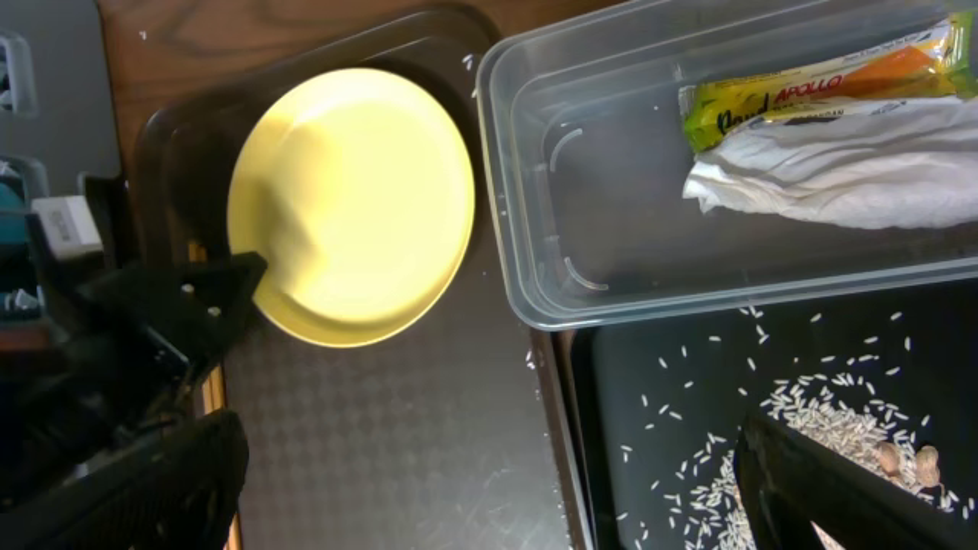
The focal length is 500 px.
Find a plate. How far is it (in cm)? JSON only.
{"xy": [352, 200], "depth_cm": 35.0}
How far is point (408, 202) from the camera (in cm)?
33.9
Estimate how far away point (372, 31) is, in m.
0.350
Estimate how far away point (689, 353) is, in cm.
29.2
